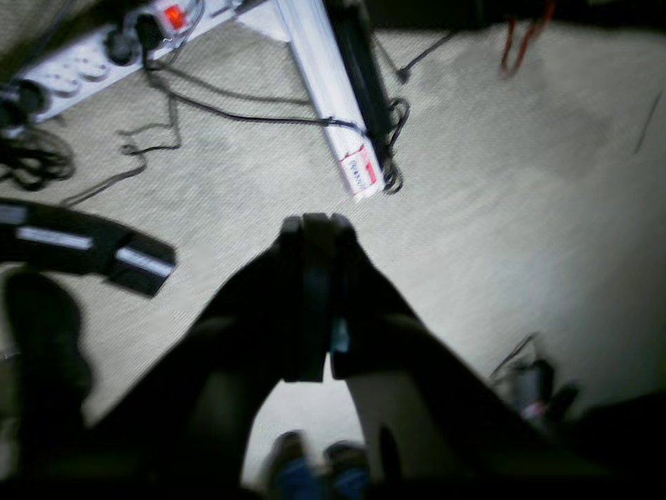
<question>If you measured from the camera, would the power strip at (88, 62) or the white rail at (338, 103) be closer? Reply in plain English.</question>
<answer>The power strip is in front.</answer>
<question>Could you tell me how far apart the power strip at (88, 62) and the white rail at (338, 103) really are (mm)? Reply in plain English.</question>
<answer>378 mm</answer>
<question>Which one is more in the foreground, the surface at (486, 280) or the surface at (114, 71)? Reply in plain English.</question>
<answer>Pretty sure it's the surface at (114, 71).</answer>
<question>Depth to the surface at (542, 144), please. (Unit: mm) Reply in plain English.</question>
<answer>I'd estimate 894 mm.</answer>
